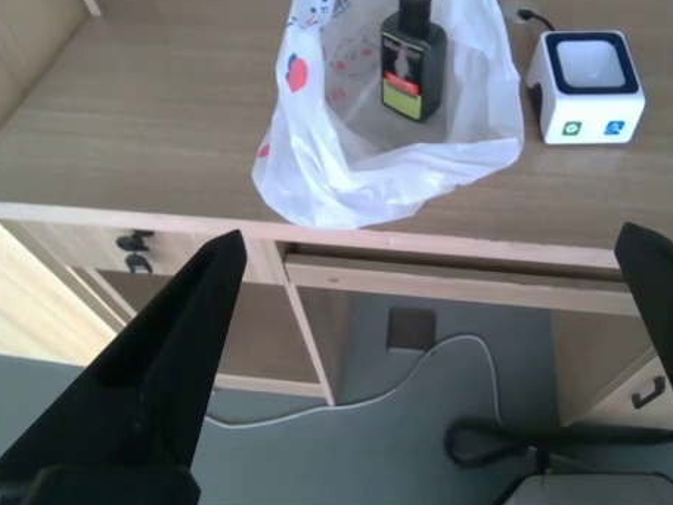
Note to self: check how much farther point x=561, y=417 is from the camera than point x=307, y=15. Use inches. Number only.
Answer: 24.0
Point x=437, y=166 and point x=563, y=430: which is further from the camera?
Answer: point x=563, y=430
How far away does point x=264, y=52 sit from the point where this was shot? Use inches. Number only.
Answer: 25.6
Quick one: point x=570, y=105 or point x=267, y=426, which is farther out from the camera?
Answer: point x=267, y=426
